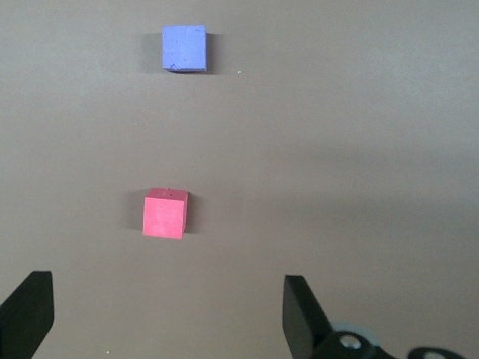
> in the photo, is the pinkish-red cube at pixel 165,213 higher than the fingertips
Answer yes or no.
yes
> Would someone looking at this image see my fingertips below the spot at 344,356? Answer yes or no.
no
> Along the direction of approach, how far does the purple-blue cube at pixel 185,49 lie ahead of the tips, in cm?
40.4 cm
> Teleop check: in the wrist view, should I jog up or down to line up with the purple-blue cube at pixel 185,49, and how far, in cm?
16.8 cm up
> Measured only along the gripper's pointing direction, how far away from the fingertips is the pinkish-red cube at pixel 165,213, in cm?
41.7 cm
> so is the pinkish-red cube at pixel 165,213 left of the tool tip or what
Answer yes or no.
yes
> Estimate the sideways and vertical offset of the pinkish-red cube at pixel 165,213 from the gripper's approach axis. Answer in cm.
3.2 cm left, 7.1 cm down
